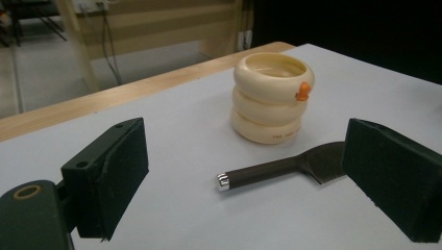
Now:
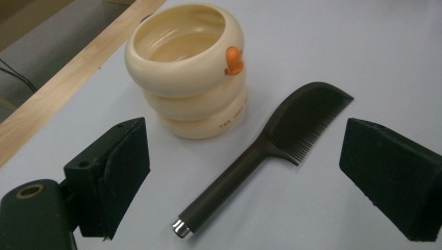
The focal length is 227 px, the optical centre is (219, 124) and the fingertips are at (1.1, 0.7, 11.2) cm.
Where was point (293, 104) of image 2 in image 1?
[330, 148]
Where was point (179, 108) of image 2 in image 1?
[252, 108]
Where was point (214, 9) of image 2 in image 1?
[301, 63]
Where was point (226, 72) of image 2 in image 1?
[296, 96]
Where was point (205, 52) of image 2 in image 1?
[288, 78]
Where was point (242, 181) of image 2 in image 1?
[275, 175]
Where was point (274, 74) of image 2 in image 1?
[323, 127]
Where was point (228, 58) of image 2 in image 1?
[301, 88]
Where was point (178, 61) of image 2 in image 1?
[270, 76]
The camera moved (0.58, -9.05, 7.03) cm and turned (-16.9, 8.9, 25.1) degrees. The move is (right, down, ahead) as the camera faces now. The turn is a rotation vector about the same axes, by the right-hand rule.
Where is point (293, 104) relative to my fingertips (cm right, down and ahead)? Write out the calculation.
Match in image 1: (330, 148)
Lens distortion: small
Without the rotation = (330, 148) rotated by (16.9, -8.9, -25.1) degrees = (279, 42)
Disparity in y = 42 - 104 = -62 px
Pixels from centre = 42 - 124 = -82 px
Depth = (focal length · move down - pixels from centre · move ahead) / disparity = (227 · (-9.05) - (-82) · 7.03) / (-62) = (-2054.35 - (-576.46)) / (-62) = -1477.89 / (-62) = 23.8 cm
Right of the camera = (x - centre x) · depth / focal length = (293 - 219) · 23.8 / 227 = 7.8 cm
Down from the camera = (y - centre y) · depth / focal length = (104 - 124) · 23.8 / 227 = -2.1 cm
Offset = (right, down, depth) - fingertips = (7.8, -2.1, 23.8) - (1.1, 0.7, 11.2) = (6.7, -2.8, 12.6) cm
Would closing now pinch that exact spot? no
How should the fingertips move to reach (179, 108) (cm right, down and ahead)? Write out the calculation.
Match in image 1: (252, 108)
Lens distortion: small
Without the rotation = (252, 108) rotated by (16.9, -8.9, -25.1) degrees = (193, 34)
Disparity in y = 34 - 108 = -74 px
Pixels from centre = 34 - 124 = -90 px
Depth = (focal length · move down - pixels from centre · move ahead) / disparity = (227 · (-9.05) - (-90) · 7.03) / (-74) = (-2054.35 - (-632.7)) / (-74) = -1421.65 / (-74) = 19.2 cm
Right of the camera = (x - centre x) · depth / focal length = (179 - 219) · 19.2 / 227 = -3.4 cm
Down from the camera = (y - centre y) · depth / focal length = (108 - 124) · 19.2 / 227 = -1.4 cm
Offset = (right, down, depth) - fingertips = (-3.4, -1.4, 19.2) - (1.1, 0.7, 11.2) = (-4.5, -2.1, 8.0) cm
Would closing now pinch that exact spot? no
